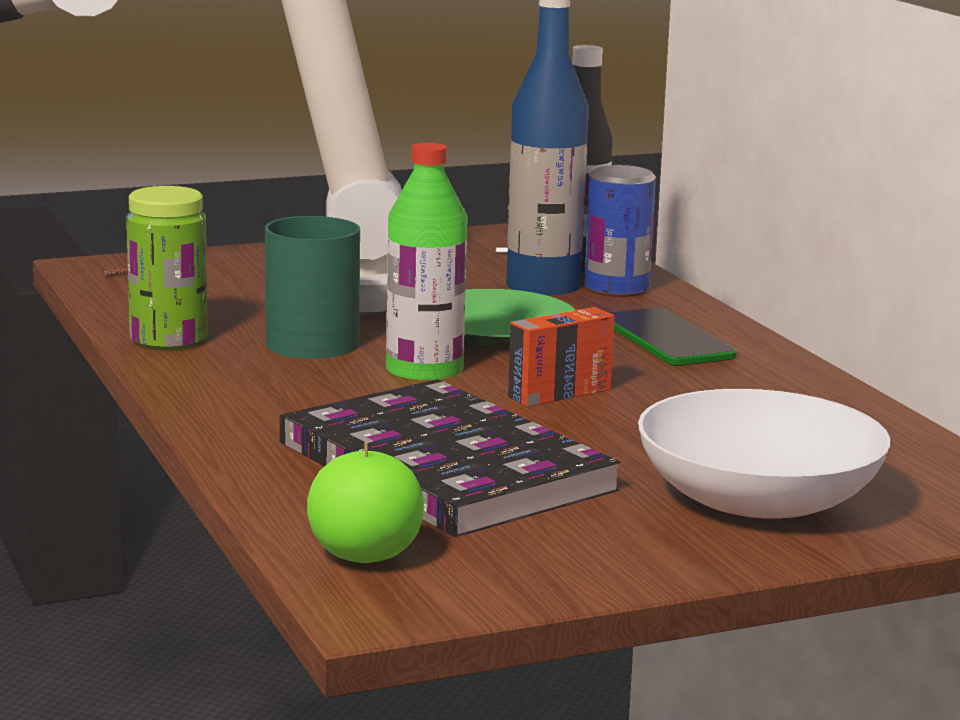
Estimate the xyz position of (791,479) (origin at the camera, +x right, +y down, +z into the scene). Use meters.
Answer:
(0.220, 0.084, 1.422)

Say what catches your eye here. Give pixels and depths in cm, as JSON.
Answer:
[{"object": "can", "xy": [619, 230], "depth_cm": 199.6}, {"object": "bowl", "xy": [762, 448], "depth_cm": 158.3}]

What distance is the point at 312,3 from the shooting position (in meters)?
1.858

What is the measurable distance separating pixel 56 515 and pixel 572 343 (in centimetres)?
187.2

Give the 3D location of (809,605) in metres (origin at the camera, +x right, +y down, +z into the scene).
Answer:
(0.228, 0.170, 1.392)

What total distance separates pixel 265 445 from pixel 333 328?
0.231m

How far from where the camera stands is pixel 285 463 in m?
1.564

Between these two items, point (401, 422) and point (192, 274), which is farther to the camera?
point (192, 274)

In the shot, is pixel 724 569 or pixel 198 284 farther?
pixel 198 284

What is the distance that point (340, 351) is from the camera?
1.818m

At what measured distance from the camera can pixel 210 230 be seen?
579.8cm

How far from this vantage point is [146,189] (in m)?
1.817

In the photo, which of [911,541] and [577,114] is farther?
[577,114]

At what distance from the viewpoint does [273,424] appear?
1.646 metres

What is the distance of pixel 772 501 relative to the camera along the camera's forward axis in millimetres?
1436

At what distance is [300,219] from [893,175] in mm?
566

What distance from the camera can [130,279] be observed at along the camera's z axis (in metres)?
1.810

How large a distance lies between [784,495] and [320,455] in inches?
14.38
